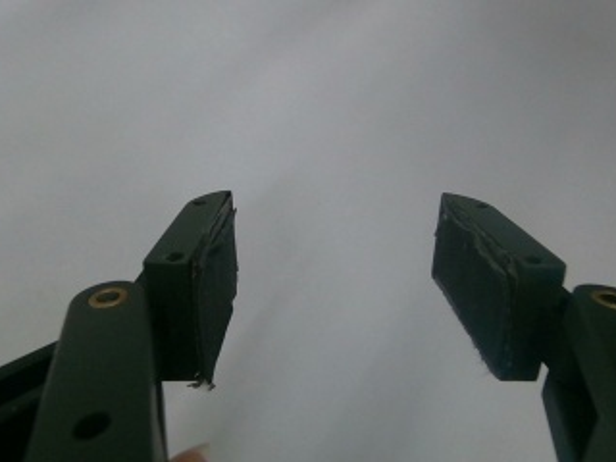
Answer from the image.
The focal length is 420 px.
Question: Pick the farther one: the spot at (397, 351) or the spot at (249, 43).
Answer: The spot at (249, 43).

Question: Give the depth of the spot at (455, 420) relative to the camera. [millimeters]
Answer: 170 mm.

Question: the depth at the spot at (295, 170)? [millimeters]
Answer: 193 mm.

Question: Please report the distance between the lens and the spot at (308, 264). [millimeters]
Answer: 179 mm.

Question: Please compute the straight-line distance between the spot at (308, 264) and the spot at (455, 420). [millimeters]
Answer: 88 mm.

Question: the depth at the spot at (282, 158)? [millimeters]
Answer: 194 mm.

